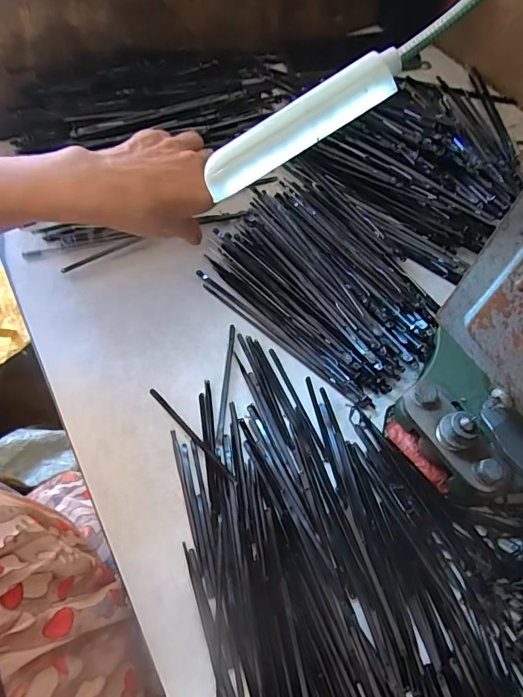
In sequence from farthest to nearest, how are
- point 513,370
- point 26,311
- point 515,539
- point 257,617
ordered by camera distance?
point 26,311
point 515,539
point 257,617
point 513,370

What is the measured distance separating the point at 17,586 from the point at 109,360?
174mm

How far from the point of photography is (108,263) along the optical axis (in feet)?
1.299

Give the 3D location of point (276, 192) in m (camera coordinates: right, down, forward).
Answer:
(0.015, -0.157, 0.433)

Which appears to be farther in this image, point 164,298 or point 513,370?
point 164,298

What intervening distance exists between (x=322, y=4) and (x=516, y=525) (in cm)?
63.6

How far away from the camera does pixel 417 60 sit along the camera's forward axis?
0.546 metres

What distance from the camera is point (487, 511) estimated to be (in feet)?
0.975

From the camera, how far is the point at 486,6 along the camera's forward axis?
0.515 meters

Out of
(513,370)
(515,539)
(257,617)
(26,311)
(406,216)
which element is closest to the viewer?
(513,370)

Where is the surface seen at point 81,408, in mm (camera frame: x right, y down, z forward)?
(-136, 46, 327)

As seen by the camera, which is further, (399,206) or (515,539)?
(399,206)

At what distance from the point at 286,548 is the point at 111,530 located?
0.117 metres

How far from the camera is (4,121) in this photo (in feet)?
1.538

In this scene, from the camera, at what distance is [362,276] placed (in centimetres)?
36.5

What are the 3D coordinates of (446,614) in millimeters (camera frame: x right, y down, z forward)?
(114, 165, 267)

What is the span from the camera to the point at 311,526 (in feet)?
0.935

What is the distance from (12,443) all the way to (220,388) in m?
0.351

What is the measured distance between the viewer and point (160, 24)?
51.2 centimetres

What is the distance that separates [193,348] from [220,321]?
0.033m

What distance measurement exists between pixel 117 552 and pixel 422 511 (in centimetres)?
20.5

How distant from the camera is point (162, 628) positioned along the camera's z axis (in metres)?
0.263
